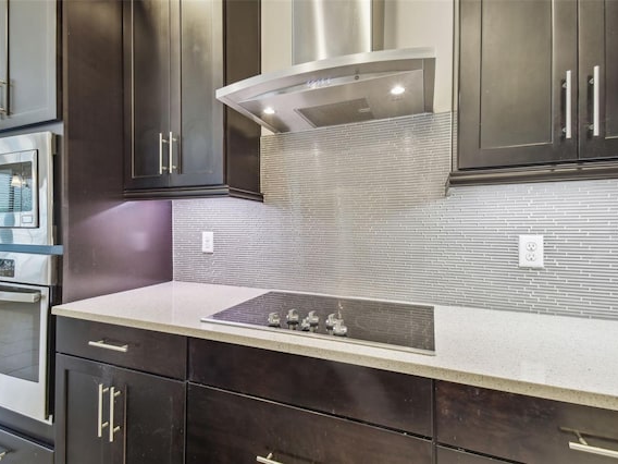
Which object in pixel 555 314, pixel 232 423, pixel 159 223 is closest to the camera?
pixel 232 423

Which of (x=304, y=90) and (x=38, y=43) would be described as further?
(x=38, y=43)

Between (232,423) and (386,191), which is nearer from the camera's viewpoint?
(232,423)

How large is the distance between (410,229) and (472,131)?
19.7 inches

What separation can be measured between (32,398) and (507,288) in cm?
194

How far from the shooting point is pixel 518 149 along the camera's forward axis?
973 millimetres

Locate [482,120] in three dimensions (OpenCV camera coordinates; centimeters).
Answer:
(52, -34, 101)

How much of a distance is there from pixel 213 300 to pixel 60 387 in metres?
0.66

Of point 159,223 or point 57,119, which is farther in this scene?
point 159,223

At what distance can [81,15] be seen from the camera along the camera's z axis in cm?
134

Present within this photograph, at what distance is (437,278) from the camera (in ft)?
4.52

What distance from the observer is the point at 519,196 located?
1.25 metres

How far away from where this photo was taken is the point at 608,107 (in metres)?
0.90

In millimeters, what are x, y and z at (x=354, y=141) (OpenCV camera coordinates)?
(203, -412, 1493)

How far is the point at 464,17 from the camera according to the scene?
1.02 metres

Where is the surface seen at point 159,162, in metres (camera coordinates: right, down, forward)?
(-0.67, -0.31, 1.46)

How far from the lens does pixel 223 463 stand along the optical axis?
100cm

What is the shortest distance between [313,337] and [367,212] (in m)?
0.70

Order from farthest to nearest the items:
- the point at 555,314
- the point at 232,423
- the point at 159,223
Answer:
the point at 159,223 > the point at 555,314 > the point at 232,423

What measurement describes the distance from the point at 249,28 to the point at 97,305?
4.58ft

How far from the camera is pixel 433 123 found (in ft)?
4.48

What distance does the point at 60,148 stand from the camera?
1.28m

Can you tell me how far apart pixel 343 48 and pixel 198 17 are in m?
0.65
